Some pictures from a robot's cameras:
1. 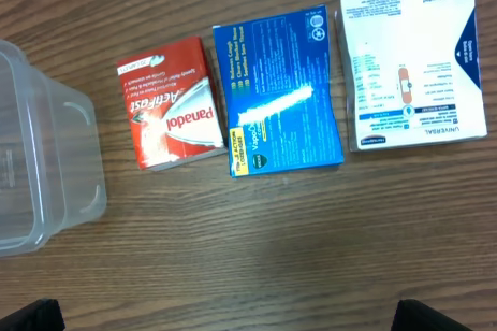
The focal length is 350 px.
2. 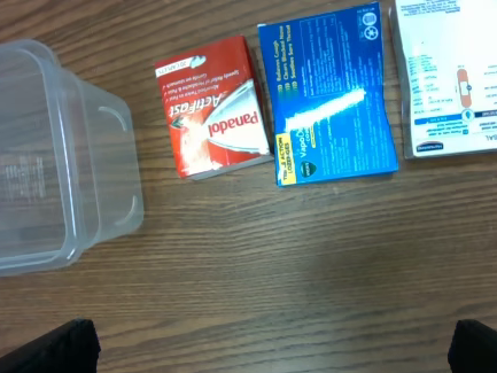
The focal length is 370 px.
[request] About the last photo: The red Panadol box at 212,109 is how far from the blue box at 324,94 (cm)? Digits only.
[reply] 7.8
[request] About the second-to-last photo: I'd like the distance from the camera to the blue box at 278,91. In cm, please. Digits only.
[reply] 24.7
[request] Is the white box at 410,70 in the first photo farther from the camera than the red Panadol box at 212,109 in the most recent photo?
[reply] no
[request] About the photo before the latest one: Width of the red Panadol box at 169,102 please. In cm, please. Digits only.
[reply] 7.1
